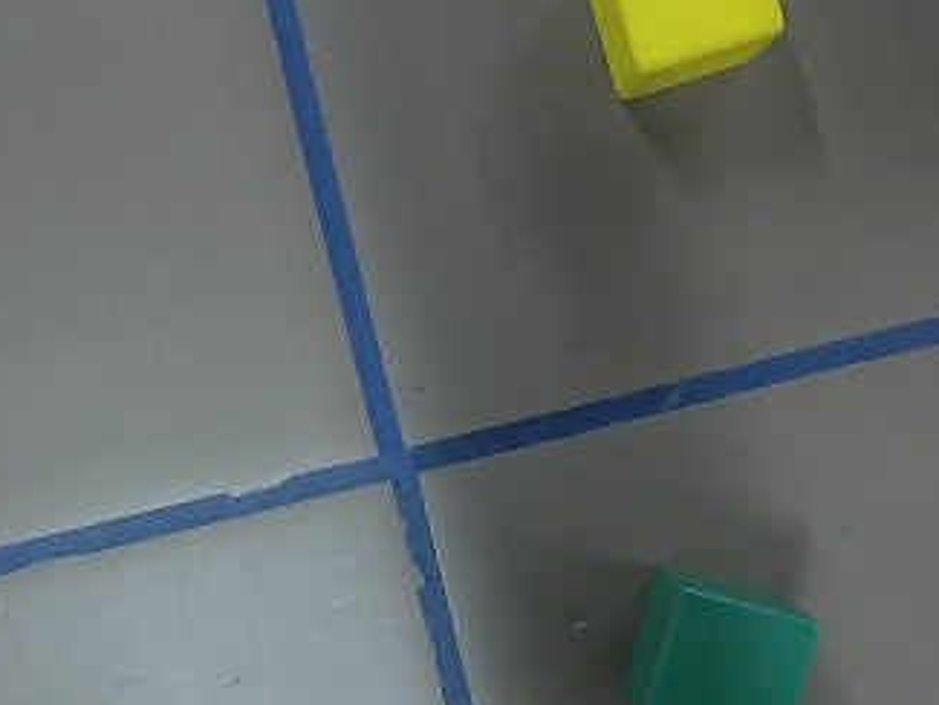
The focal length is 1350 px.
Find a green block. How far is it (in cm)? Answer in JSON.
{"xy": [720, 671], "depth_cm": 44.6}
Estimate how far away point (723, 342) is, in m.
0.49
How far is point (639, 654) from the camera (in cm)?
47.6
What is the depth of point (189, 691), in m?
0.50
